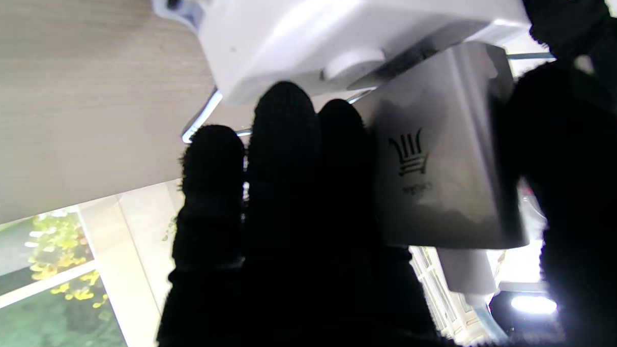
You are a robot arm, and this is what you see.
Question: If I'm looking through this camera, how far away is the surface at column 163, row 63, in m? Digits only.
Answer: 0.098

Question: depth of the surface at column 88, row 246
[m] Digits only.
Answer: 0.362

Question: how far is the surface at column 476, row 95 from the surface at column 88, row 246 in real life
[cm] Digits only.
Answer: 45.3

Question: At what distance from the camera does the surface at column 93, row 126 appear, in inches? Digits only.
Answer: 5.2

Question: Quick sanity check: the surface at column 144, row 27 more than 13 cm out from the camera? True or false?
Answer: false

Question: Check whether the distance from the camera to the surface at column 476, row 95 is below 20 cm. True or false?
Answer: true

